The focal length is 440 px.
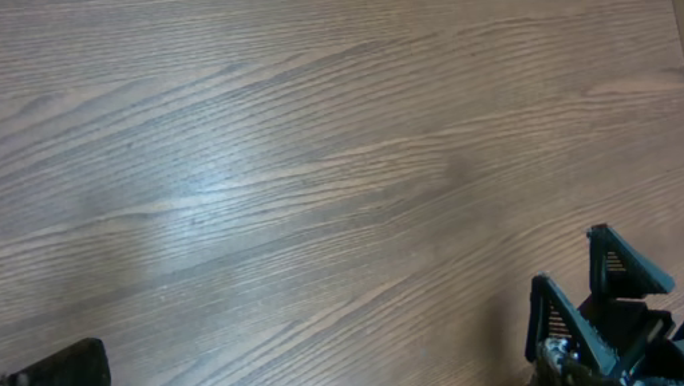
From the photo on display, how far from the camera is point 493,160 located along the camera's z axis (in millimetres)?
597

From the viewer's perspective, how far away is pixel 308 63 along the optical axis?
1.644ft

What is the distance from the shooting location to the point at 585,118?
676 mm

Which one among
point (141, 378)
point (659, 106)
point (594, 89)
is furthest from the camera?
point (659, 106)

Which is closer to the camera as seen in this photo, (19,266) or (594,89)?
(19,266)

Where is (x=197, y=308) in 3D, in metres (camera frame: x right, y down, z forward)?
(-0.147, 0.117, 0.430)

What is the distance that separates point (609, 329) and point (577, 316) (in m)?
0.083

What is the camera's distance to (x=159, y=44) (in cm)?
43.7

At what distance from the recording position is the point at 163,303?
16.45 inches

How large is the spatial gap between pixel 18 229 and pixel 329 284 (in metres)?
0.308

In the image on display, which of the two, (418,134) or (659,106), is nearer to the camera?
(418,134)

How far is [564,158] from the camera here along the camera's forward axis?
65.1 centimetres

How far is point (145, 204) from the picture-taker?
41.9 cm

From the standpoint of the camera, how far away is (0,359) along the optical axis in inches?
14.20

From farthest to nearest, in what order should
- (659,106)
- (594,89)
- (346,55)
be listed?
(659,106) → (594,89) → (346,55)

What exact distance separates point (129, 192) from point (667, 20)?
2.930 ft

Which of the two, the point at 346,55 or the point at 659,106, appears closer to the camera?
the point at 346,55

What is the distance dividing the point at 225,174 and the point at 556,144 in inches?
18.81

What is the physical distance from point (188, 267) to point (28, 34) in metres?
0.261

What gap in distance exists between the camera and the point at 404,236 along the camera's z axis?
0.533 metres

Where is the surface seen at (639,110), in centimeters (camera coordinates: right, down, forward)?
(48.3, -13.3, 72.7)

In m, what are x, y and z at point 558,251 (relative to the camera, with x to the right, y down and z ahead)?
(0.312, 0.085, 0.633)

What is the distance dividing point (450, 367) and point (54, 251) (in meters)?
0.463
